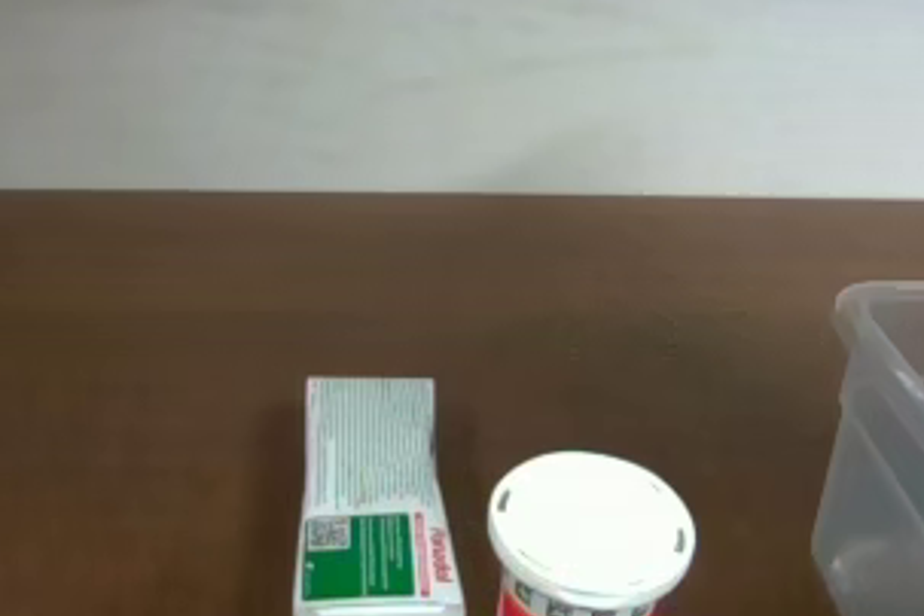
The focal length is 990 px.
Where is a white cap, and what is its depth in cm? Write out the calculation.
Location: (590, 526)
Edges: (492, 530), (693, 530)
Size in pixels = 693 - 492 = 201 px
True size ≈ 3.3 cm
Distance from the camera = focal length × true size / size in pixels = 990 × 3.3 / 201 = 16.3 cm
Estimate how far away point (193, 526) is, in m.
0.360
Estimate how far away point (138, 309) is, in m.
0.497
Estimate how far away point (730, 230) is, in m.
0.582
